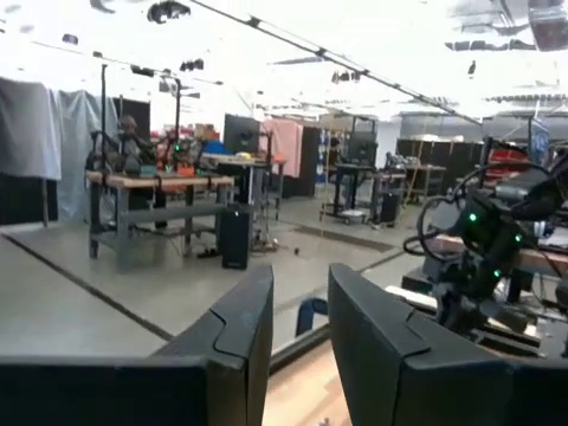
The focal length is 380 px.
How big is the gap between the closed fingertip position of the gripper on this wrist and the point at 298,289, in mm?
3373

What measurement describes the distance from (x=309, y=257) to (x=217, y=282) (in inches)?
51.63

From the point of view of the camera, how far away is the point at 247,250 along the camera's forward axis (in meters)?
3.97

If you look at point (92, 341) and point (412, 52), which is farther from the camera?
point (412, 52)

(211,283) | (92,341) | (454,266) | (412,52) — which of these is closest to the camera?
(454,266)

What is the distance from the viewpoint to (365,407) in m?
0.07

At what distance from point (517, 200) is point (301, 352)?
0.40 metres

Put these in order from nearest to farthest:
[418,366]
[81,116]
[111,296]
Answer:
[418,366]
[111,296]
[81,116]

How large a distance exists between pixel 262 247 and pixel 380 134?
2647mm

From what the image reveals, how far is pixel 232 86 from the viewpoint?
561.9cm

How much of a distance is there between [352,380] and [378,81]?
6027 mm

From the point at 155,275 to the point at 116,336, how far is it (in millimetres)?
1223

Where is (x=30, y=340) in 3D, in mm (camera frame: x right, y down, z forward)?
(-1561, 782, 2263)

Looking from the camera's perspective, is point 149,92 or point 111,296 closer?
point 111,296

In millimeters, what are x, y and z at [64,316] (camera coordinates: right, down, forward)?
(-1551, 731, 2617)

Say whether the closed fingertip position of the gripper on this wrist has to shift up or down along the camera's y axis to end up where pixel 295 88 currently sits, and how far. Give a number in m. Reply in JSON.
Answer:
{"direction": "up", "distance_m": 1.878}

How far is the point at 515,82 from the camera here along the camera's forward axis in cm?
526.8

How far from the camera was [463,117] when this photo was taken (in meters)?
5.55

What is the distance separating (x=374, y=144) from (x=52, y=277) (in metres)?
4.53

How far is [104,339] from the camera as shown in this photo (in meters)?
2.37

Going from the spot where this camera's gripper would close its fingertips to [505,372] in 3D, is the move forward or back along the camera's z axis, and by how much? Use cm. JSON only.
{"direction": "back", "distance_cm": 7.1}

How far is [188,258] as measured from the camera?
4.16 meters

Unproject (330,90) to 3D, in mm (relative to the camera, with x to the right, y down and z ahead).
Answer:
(688, -1821, 5736)

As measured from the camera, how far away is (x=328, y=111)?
18.997ft

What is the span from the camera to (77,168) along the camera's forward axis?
522.1cm

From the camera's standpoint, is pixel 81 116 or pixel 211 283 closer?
pixel 211 283

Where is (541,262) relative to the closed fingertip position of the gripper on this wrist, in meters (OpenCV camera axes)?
(0.966, 0.166, 1.363)
